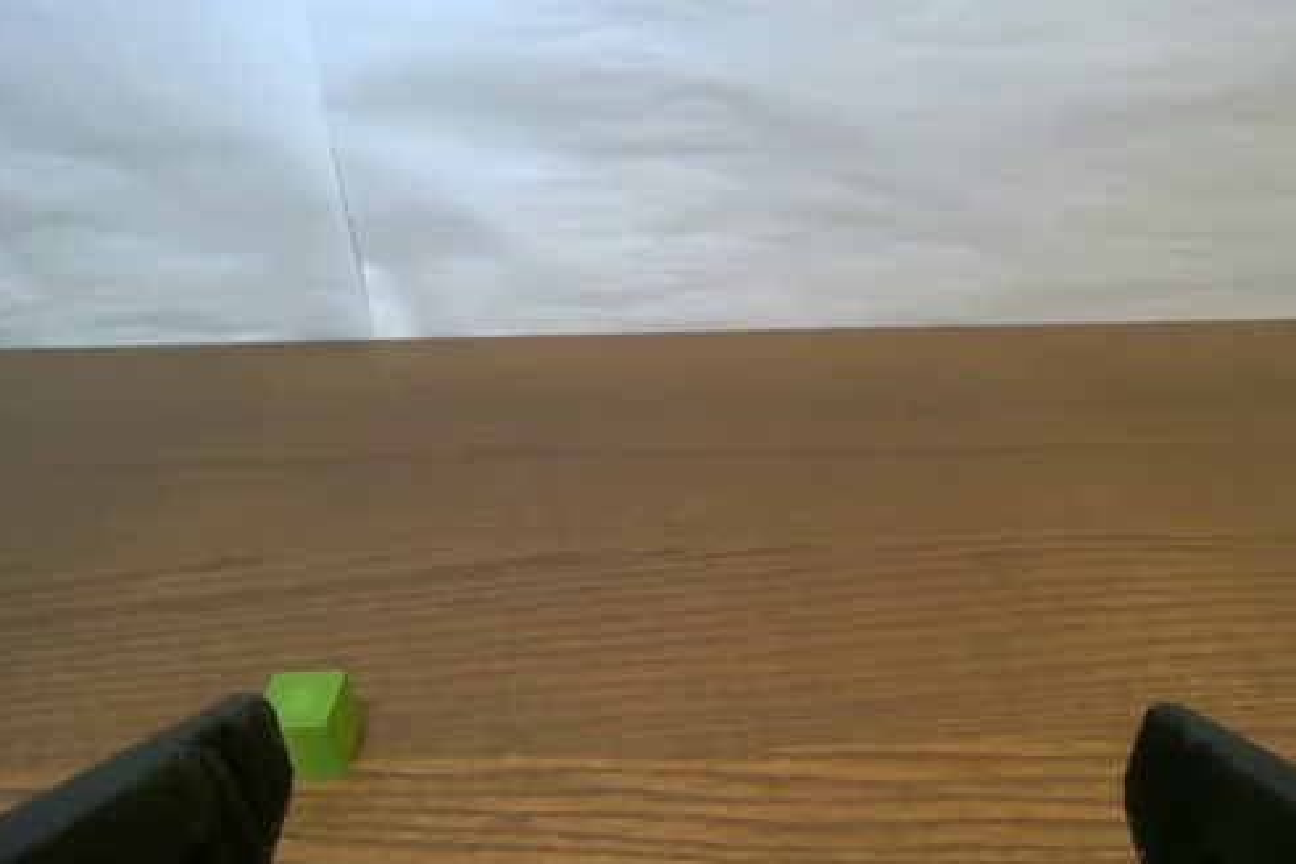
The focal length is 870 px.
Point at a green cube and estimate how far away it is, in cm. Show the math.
Position in the image: (312, 696)
Edges: (313, 673), (313, 778)
Size in pixels = 778 - 673 = 105 px
Actual size: about 3.6 cm
Distance from the camera = focal length * actual size / size in pixels = 870 * 3.6 / 105 = 29.8 cm
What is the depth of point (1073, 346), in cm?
61.0
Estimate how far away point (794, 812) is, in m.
0.289
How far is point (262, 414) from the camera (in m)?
0.542
